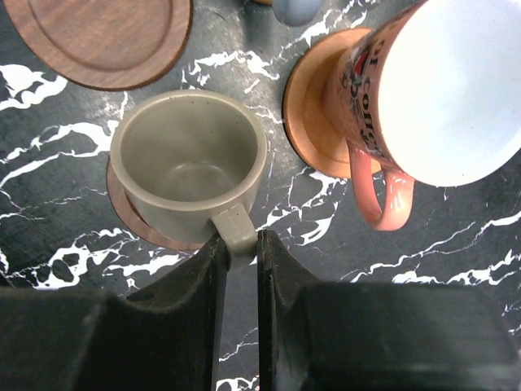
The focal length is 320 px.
width across the grey-green cup at <189, 150> - 6.1 centimetres
more remote of the grey-green cup at <189, 150> and the orange handle at <393, 217> - the grey-green cup
